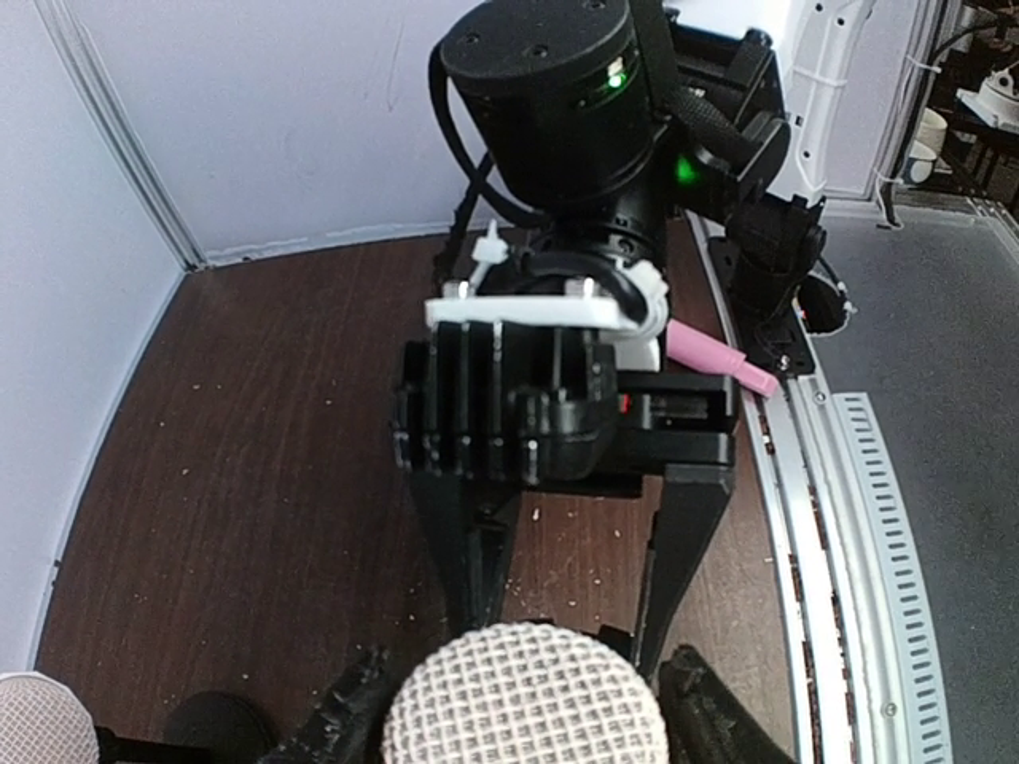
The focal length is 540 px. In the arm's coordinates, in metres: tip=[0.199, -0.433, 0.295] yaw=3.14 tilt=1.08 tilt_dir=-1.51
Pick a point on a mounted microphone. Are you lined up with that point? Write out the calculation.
Mounted microphone: at (511, 693)
Spot straight below the gripper: (528, 675)
Gap right in the image ≈ 0.001 m
Gap up in the image ≈ -0.006 m
Image right, in the arm's axes = (cos(yaw), sin(yaw)) = (cos(3.14), sin(3.14)) = (-1.000, 0.002)
Image up, in the arm's axes = (-sin(yaw), cos(yaw)) = (-0.002, -1.000)
Move = gap right × image right + gap up × image up = 0.001 × (-1.000, 0.002) + (-0.006) × (-0.002, -1.000) = (-0.001, 0.006) m
Goal = tip + move = (0.199, -0.433) + (-0.001, 0.006) = (0.198, -0.427) m
Distance to move = √((-0.001)² + 0.006²) = 0.006 m
Lined up (within 0.02 m)? 0.006 < 0.02, so yes
